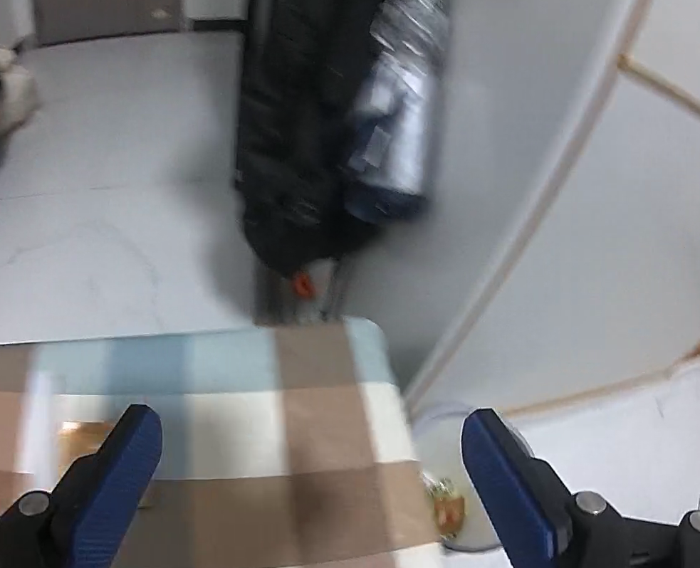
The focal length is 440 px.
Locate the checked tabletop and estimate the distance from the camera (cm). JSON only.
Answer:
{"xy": [195, 456], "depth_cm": 26.2}

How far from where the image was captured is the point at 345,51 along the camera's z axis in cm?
35.1

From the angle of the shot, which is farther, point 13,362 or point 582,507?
point 13,362

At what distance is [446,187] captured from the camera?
1.276 feet

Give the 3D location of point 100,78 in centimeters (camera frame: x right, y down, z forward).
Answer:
(-99.8, -86.0, 143.9)

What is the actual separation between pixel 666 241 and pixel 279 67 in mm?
437

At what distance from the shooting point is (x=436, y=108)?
0.371m

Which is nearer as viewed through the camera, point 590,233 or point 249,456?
point 249,456

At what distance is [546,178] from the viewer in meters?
0.275

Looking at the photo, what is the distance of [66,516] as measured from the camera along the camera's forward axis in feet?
0.190

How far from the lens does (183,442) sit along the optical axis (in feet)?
0.870

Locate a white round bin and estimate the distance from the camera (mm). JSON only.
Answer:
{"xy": [441, 421], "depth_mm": 550}

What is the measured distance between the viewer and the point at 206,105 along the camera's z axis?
1385 millimetres

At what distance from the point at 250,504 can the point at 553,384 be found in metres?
0.548

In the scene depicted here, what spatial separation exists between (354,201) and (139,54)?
182.7 centimetres

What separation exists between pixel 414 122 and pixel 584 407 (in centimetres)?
78.4

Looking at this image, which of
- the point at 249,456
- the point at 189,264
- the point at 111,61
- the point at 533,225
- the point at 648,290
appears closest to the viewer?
the point at 249,456

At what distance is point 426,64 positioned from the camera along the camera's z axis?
1.144 feet

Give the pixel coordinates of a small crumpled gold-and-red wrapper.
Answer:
[446, 502]

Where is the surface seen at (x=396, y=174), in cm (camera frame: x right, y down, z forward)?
(4.1, -9.5, 37.2)
